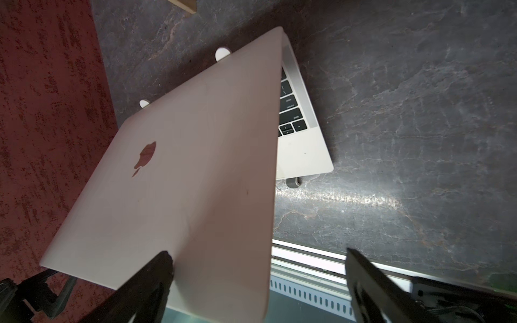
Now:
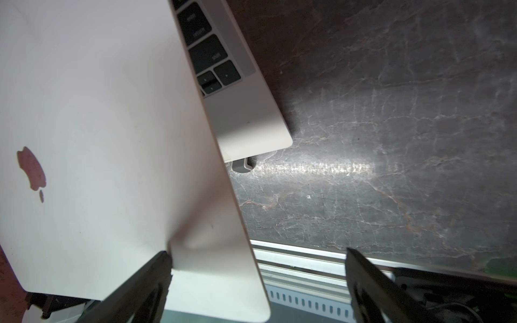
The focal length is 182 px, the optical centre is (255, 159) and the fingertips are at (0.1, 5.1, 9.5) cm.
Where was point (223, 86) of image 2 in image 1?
[295, 132]
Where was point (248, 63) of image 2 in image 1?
[313, 121]
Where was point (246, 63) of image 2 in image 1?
[312, 121]
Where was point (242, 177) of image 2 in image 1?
[290, 191]
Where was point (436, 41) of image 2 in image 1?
[434, 113]
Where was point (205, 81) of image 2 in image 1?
[285, 128]
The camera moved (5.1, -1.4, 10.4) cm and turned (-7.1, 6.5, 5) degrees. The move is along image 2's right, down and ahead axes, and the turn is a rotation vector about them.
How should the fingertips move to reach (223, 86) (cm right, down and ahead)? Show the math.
Match in image 1: (295, 132)
Lens distortion: small
Without the rotation = (295, 132) rotated by (7.1, -6.5, -5) degrees = (271, 107)
Disparity in x = 271 - 223 = 48 px
Pixels from centre = 271 - 255 = 16 px
Depth = (focal length * move right - pixels from centre * move ahead) / disparity = (182 * 5.1 - 16 * 10.4) / 48 = (928.2 - 166.4) / 48 = 761.8 / 48 = 15.9 cm
Right of the camera ≈ -2.8 cm
Down from the camera ≈ -5.9 cm
Offset = (right, down, depth) - fingertips = (-2.8, -5.9, 15.9) - (0.1, 5.1, 9.5) = (-2.9, -11.0, 6.4) cm
Between the fingers? no
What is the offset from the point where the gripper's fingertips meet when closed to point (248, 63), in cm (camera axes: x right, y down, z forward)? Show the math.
Match in image 1: (313, 121)
Lens distortion: small
Without the rotation = (313, 121) rotated by (7.1, -6.5, -5) degrees = (288, 94)
Disparity in x = 288 - 248 = 40 px
Pixels from centre = 288 - 255 = 33 px
Depth = (focal length * move right - pixels from centre * move ahead) / disparity = (182 * 5.1 - 33 * 10.4) / 40 = (928.2 - 343.2) / 40 = 585 / 40 = 14.6 cm
Right of the camera ≈ -0.5 cm
Down from the camera ≈ -7.2 cm
Offset = (right, down, depth) - fingertips = (-0.5, -7.2, 14.6) - (0.1, 5.1, 9.5) = (-0.6, -12.3, 5.1) cm
Between the fingers? no
